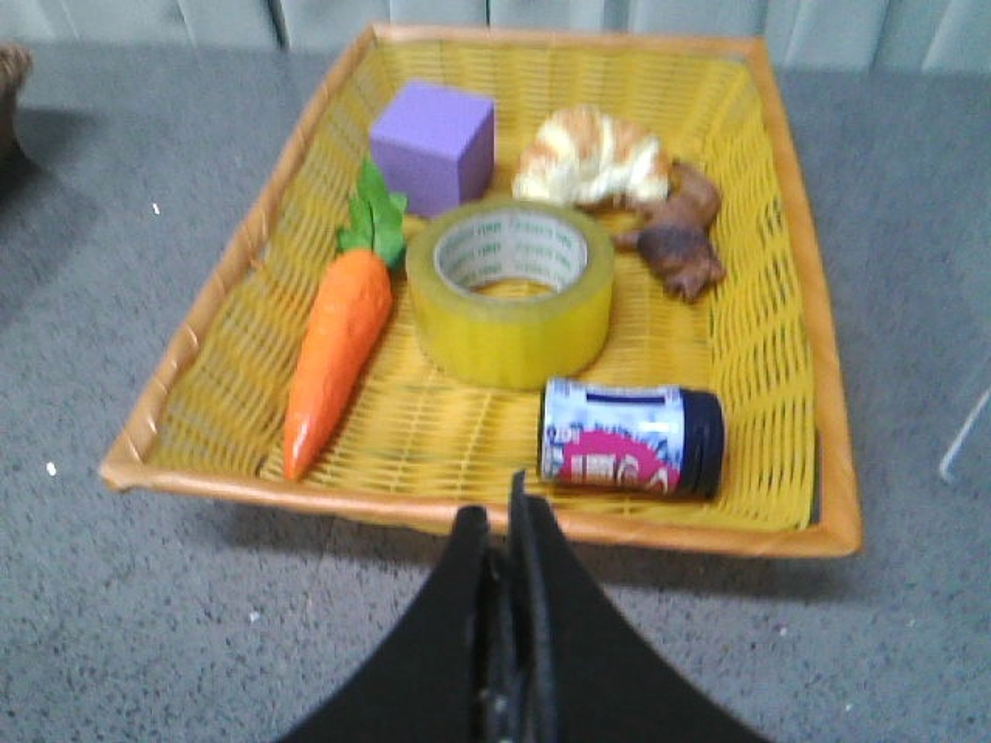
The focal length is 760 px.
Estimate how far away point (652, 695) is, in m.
0.066
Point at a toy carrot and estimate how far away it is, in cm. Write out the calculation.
Position in the image: (352, 305)
Opposite edges: (311, 313), (378, 337)
Span in pixels = √((378 − 311)² + (337 − 313)²) = 71 px
Actual span ≈ 3.7 cm
Depth = focal length × actual span / span in pixels = 760 × 3.7 / 71 = 39.6 cm
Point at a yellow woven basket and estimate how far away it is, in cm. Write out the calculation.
Position in the image: (428, 445)
Opposite edges: (210, 277), (828, 300)
Span in pixels = √((828 − 210)² + (300 − 277)²) = 618 px
Actual span ≈ 29.8 cm
Depth = focal length × actual span / span in pixels = 760 × 29.8 / 618 = 36.6 cm
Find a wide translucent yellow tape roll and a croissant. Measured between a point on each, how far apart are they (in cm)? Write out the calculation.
Wide translucent yellow tape roll: pixel (493, 341), depth ≈ 37.5 cm
Croissant: pixel (586, 158), depth ≈ 47.0 cm
Offset in the image plane ≈ 12.8 cm
Depth offset = 47.0 − 37.5 = 9.5 cm
Distance = √(offset in the image plane² + depth offset²) = √(12.8² + 9.5²) = 15.9 cm
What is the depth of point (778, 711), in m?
0.297
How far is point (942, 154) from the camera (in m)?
0.566
